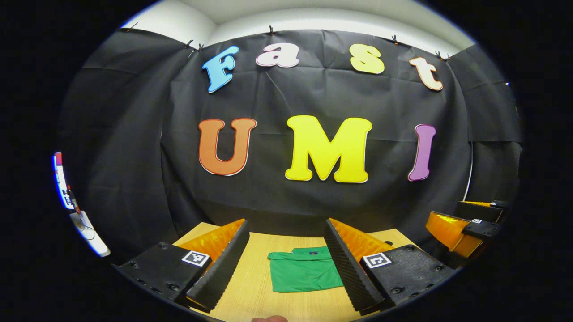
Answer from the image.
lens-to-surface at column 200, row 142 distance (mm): 542
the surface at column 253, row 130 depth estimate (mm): 531
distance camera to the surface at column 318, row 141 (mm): 516
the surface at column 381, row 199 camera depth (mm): 533
